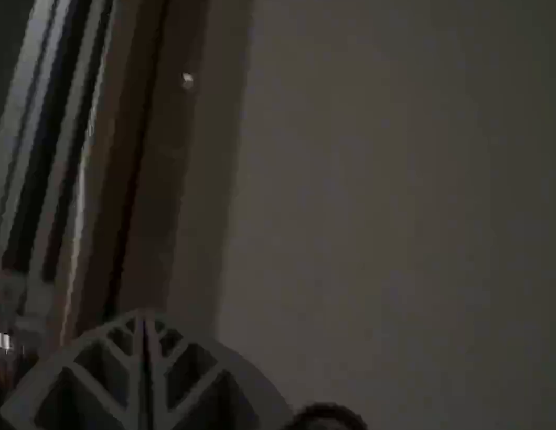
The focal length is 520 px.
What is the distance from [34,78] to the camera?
9.60 inches

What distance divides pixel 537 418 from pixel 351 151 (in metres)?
0.154

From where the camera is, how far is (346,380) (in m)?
0.245

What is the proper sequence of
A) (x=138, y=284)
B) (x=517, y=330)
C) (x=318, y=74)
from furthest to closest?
(x=318, y=74), (x=517, y=330), (x=138, y=284)

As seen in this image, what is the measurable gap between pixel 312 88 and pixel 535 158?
12.0 centimetres

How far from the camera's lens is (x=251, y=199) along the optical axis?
262 mm

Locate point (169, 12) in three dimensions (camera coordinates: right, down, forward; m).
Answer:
(-0.057, -0.114, 0.275)

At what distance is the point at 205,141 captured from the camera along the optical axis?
26.6 centimetres

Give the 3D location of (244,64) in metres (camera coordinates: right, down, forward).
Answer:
(-0.016, -0.083, 0.280)

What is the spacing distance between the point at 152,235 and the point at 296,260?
7.1 cm

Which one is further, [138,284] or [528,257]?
[528,257]

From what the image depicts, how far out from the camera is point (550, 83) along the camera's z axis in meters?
0.291

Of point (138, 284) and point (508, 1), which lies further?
point (508, 1)

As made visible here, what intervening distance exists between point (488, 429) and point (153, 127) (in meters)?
0.214

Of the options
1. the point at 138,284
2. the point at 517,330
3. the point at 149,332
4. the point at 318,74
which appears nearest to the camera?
the point at 149,332

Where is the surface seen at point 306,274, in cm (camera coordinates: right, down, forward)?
(1.4, 2.9, 25.5)

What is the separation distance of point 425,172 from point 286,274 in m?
0.087

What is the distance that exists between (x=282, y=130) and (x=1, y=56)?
162 mm

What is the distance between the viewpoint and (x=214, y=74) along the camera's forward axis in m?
0.276

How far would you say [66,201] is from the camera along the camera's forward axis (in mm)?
231

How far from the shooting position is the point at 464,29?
0.969 feet

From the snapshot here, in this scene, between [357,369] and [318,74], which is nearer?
[357,369]

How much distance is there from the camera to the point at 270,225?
0.259 meters
